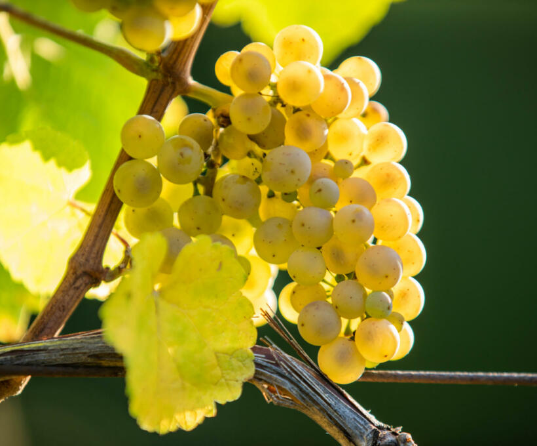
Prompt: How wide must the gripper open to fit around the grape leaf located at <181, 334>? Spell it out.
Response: Two inches.

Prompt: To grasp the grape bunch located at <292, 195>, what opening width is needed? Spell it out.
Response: Three inches.

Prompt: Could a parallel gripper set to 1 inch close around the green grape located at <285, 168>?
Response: Yes.

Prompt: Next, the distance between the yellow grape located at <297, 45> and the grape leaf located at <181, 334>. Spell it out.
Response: Four inches.

